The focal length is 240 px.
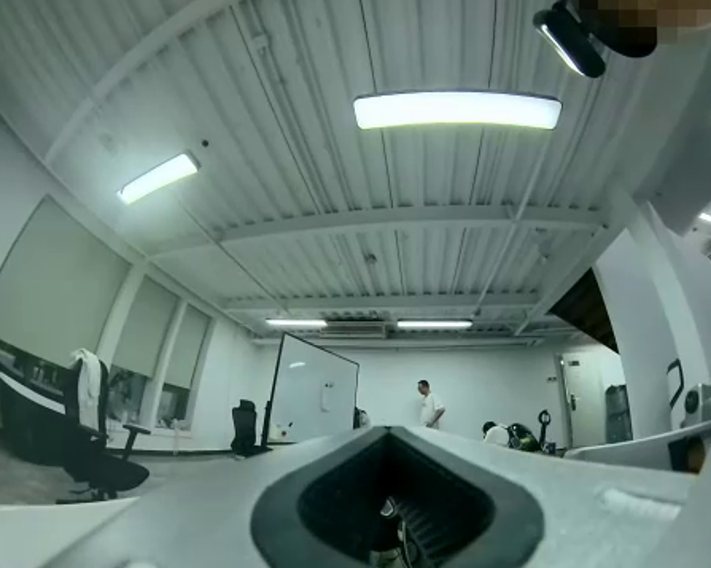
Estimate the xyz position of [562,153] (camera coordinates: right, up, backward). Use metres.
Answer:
(1.554, 1.062, -1.355)

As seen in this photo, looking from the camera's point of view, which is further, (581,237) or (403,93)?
(581,237)

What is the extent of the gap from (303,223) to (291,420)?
1760 millimetres

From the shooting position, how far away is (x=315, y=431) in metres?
1.865

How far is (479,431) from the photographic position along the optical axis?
338.5 cm

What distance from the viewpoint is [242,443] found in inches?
112.75

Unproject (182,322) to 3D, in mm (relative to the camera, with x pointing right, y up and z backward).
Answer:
(-2947, -590, -3640)

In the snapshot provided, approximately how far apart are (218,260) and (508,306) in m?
4.115

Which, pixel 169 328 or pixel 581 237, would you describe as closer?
pixel 581 237

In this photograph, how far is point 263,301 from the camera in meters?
4.041

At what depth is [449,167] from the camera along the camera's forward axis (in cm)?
171.8

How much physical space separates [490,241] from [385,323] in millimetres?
2389

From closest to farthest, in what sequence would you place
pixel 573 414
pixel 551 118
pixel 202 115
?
pixel 551 118 < pixel 202 115 < pixel 573 414

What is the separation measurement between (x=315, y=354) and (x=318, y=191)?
4.790ft

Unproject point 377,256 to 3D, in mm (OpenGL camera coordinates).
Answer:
(259, 322, -2815)

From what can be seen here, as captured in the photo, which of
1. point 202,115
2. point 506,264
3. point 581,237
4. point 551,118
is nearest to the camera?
point 551,118

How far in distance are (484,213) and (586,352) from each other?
4.373 meters

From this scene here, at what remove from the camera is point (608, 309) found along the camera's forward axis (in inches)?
67.43

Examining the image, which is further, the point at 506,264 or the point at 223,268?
the point at 223,268

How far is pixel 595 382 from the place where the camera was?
3.140 metres

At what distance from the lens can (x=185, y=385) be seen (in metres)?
3.474

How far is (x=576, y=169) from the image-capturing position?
1.412m

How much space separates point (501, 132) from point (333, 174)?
132.2cm
